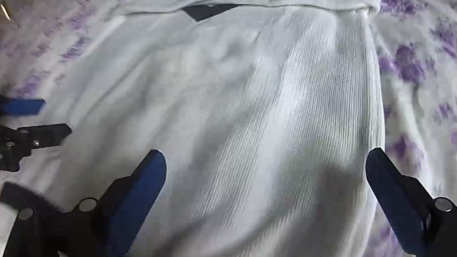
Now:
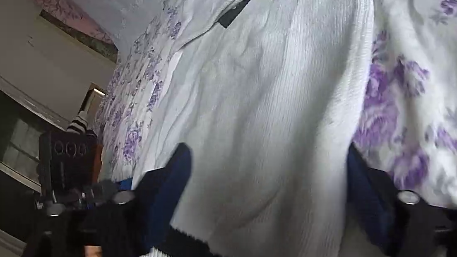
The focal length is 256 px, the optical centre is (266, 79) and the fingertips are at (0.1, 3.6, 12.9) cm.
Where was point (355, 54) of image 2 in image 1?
[368, 120]
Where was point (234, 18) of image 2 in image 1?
[209, 16]
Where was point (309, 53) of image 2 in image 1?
[305, 95]
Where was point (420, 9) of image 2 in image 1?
[423, 105]
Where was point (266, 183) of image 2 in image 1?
[246, 221]
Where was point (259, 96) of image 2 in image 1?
[245, 116]
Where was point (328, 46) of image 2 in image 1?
[331, 99]
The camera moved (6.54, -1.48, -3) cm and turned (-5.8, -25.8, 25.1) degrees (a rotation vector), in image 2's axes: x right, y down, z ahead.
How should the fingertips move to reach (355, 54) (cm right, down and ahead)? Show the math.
Same point in image 1: (368, 120)
Lens distortion: small
With the camera's turn undone = (368, 120) rotated by (5.8, 25.8, -25.1) degrees = (547, 8)
Parallax in x = 547 - 355 = 192 px
Pixels from centre = 547 - 266 = 281 px
Depth = (focal length * move right - pixels from centre * move ahead) / parallax = (256 * 6.54 - 281 * (-3)) / 192 = (1674.24 - (-843)) / 192 = 2517.24 / 192 = 13.1 cm
Right of the camera ≈ 4.8 cm
Down from the camera ≈ -1.3 cm
Offset = (right, down, depth) - fingertips = (4.8, -1.3, 13.1) - (0.1, 3.6, 12.9) = (4.7, -4.9, 0.2) cm
Between the fingers? no
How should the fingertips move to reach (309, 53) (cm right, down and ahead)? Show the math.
Same point in image 1: (305, 95)
Lens distortion: small
With the camera's turn undone = (305, 95) rotated by (5.8, 25.8, -25.1) degrees = (435, 20)
Parallax in x = 435 - 309 = 126 px
Pixels from centre = 435 - 266 = 169 px
Depth = (focal length * move right - pixels from centre * move ahead) / parallax = (256 * 6.54 - 169 * (-3)) / 126 = (1674.24 - (-507)) / 126 = 2181.24 / 126 = 17.3 cm
Right of the camera = (x - centre x) * depth / focal length = (309 - 266) * 17.3 / 256 = 2.9 cm
Down from the camera = (y - centre y) * depth / focal length = (53 - 79) * 17.3 / 256 = -1.8 cm
Offset = (right, down, depth) - fingertips = (2.9, -1.8, 17.3) - (0.1, 3.6, 12.9) = (2.8, -5.4, 4.4) cm
Between the fingers? no
